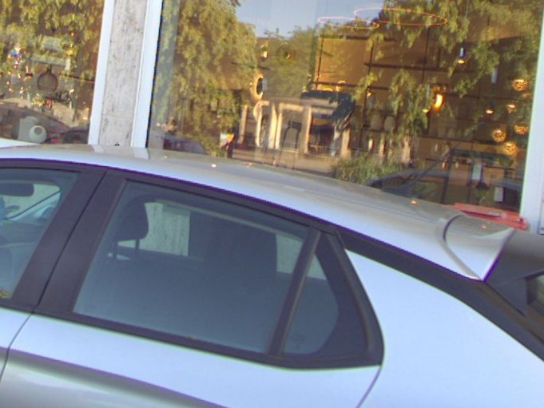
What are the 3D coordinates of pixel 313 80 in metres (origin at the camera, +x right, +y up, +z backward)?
(0.58, 1.82, -12.21)

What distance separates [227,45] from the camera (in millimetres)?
23384

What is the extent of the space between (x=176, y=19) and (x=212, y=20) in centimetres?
1118

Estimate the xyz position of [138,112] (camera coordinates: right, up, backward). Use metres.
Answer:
(-1.19, 0.78, -6.89)

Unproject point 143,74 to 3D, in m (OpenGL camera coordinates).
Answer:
(-1.16, 1.11, -6.89)

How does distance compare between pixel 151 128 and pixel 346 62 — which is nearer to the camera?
pixel 151 128

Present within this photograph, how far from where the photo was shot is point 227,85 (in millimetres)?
23470

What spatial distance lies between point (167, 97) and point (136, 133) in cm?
58

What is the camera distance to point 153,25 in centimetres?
684

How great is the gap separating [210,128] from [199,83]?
7460 millimetres

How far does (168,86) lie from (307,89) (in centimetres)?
501

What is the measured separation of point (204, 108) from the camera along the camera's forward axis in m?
23.4

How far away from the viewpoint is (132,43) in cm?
689

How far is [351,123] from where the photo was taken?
28407 millimetres

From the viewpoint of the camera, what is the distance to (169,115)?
24.1ft

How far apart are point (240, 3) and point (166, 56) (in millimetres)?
8195

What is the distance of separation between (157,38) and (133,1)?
0.40 meters

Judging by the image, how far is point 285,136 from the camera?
39.8ft

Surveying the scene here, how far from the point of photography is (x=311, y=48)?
39.3ft
